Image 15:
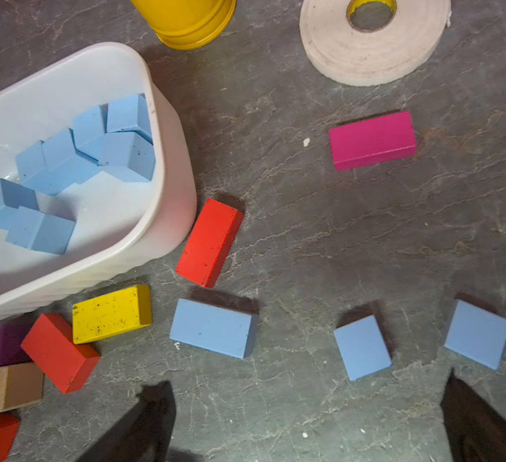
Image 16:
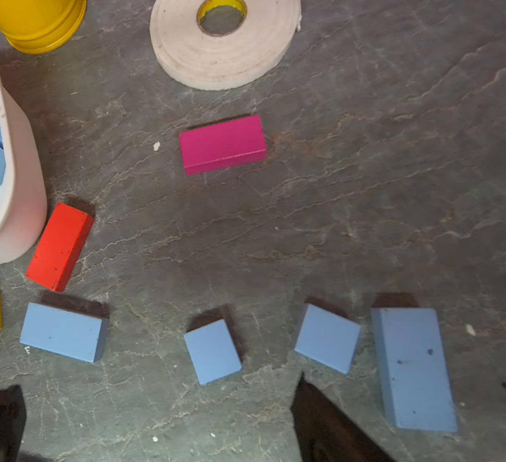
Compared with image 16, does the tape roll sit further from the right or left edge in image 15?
left
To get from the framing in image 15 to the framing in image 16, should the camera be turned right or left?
right
